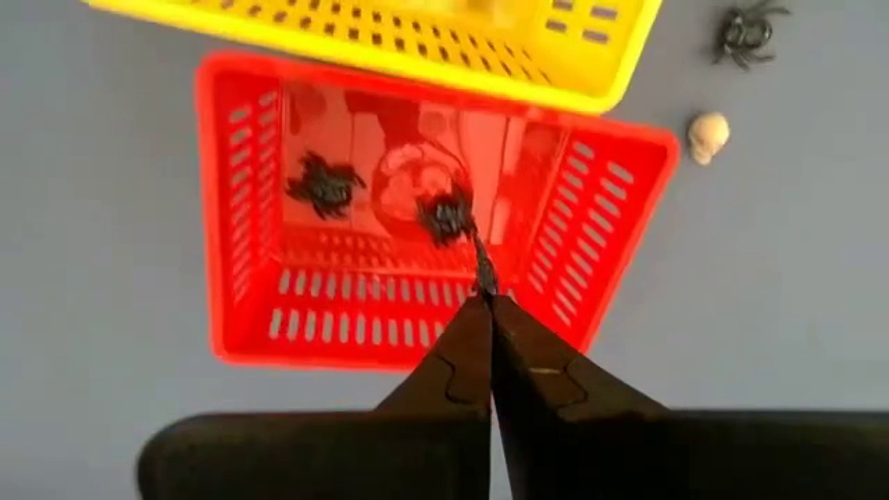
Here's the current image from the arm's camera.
Question: Of the left or right border of the picture, which does the tan skull sit nearer to?
Answer: right

Question: To set a cup down right next to the tan skull, which side of the image should it go on, right or left?
Answer: right

